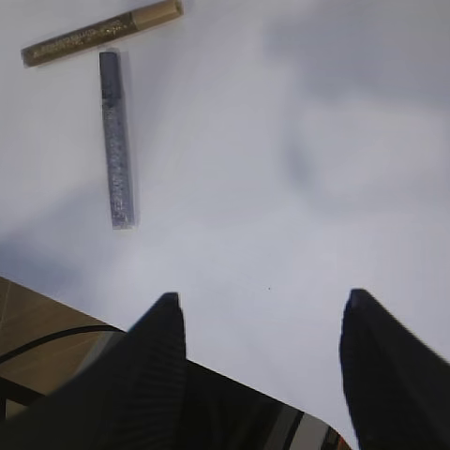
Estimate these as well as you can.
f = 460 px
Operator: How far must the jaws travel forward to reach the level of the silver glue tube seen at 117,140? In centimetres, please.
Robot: 23.7 cm.
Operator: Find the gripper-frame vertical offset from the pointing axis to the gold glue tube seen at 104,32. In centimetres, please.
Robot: Up by 5.0 cm.
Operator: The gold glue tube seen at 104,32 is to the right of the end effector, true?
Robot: No.
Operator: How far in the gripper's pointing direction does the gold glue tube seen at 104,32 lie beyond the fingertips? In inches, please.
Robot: 10.2 in.
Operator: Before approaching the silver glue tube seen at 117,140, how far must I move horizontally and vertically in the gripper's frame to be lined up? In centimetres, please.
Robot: Left by 10.2 cm and down by 2.3 cm.
